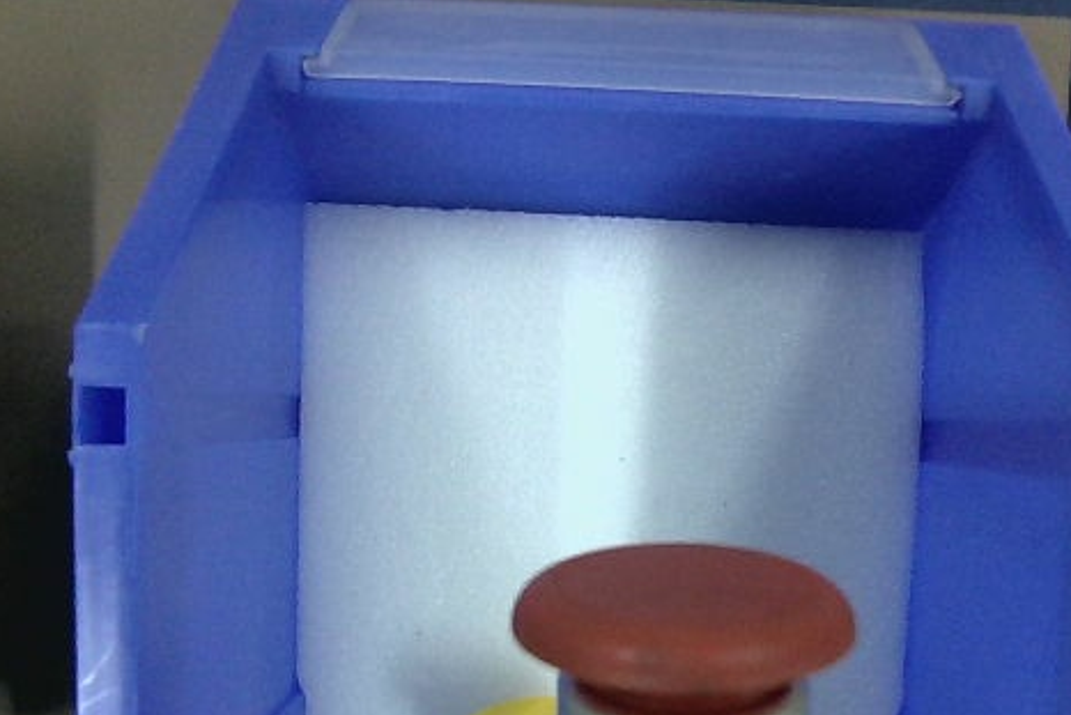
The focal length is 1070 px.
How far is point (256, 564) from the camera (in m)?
0.267
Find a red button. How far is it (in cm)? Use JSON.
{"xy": [679, 633], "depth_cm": 12.8}
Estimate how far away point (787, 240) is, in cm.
29.9
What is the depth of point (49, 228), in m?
0.325
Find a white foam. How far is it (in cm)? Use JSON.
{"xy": [536, 391], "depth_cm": 30.1}
